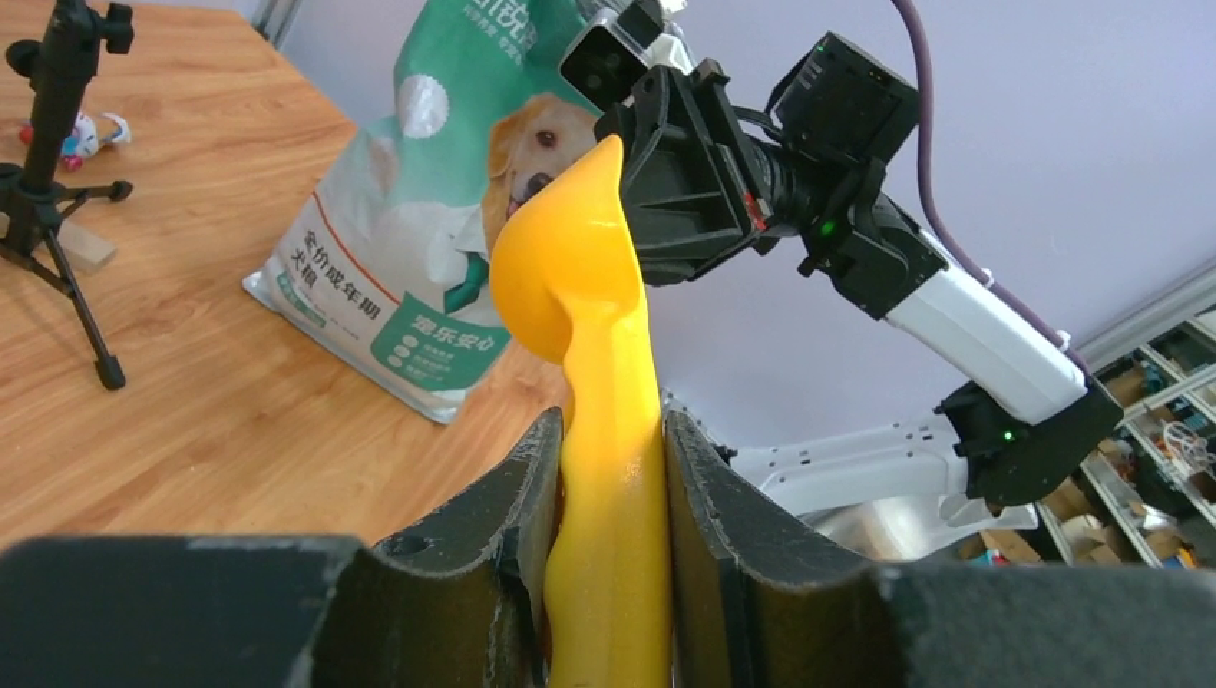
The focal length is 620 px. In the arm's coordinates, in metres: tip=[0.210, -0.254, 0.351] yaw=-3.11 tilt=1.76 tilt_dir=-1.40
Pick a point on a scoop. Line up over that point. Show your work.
Scoop: at (568, 290)
Where the gripper would land: (613, 422)
Gap right in the image ≈ -0.022 m
Gap up in the image ≈ 0.025 m
Image right, in the arm's axes = (cos(yaw), sin(yaw)) = (cos(-3.11), sin(-3.11)) = (-1.000, -0.032)
Image up, in the arm's axes = (-sin(yaw), cos(yaw)) = (0.032, -1.000)
Move = gap right × image right + gap up × image up = -0.022 × (-1.000, -0.032) + 0.025 × (0.032, -1.000) = (0.023, -0.024) m
New position = tip + move = (0.210, -0.254) + (0.023, -0.024) = (0.233, -0.278) m
Length of the move = √(0.023² + (-0.024)²) = 0.033 m
Lined up before the move (within 0.02 m)? 0.033 ≥ 0.02, so no
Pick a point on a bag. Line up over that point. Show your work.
Bag: at (373, 273)
Where the gripper would land: (613, 422)
Gap right in the image ≈ -0.063 m
Gap up in the image ≈ 0.297 m
Image right, in the arm's axes = (cos(yaw), sin(yaw)) = (cos(-3.11), sin(-3.11)) = (-1.000, -0.032)
Image up, in the arm's axes = (-sin(yaw), cos(yaw)) = (0.032, -1.000)
Move = gap right × image right + gap up × image up = -0.063 × (-1.000, -0.032) + 0.297 × (0.032, -1.000) = (0.073, -0.295) m
New position = tip + move = (0.210, -0.254) + (0.073, -0.295) = (0.283, -0.549) m
Length of the move = √(0.073² + (-0.295)²) = 0.304 m
Lined up before the move (within 0.02 m)? 0.304 ≥ 0.02, so no
